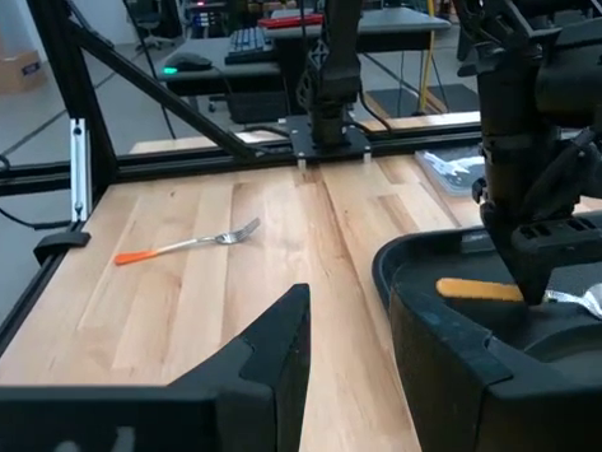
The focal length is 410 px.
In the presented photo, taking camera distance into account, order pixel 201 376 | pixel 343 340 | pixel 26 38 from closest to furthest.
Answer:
pixel 201 376
pixel 343 340
pixel 26 38

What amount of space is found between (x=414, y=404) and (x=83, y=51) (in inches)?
25.52

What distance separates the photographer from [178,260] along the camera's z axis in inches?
18.78

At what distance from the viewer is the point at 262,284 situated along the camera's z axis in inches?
17.01

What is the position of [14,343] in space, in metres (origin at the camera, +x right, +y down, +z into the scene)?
(-0.262, 0.108, 0.386)

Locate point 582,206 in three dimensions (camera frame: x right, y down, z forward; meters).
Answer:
(0.353, -0.024, 0.502)

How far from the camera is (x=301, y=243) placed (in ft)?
1.607

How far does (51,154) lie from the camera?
2.821m

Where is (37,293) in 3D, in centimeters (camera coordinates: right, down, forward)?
(-27.8, 7.1, 44.4)

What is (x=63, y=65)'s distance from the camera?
1.845 ft

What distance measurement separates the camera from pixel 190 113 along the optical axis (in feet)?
2.078

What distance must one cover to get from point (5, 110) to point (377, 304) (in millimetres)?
4500

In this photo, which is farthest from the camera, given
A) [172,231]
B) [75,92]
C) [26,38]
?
[26,38]

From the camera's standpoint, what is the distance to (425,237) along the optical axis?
17.62 inches

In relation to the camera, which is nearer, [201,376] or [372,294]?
[201,376]

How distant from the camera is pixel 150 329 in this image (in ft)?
1.275

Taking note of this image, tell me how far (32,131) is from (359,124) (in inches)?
133.35

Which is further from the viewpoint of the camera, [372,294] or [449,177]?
[449,177]

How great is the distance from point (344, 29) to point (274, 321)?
55.5cm

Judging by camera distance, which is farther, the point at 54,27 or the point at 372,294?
the point at 54,27

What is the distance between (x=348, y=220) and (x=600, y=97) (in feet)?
1.056

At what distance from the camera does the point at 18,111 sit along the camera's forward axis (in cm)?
373.2

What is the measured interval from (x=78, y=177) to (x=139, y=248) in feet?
0.557
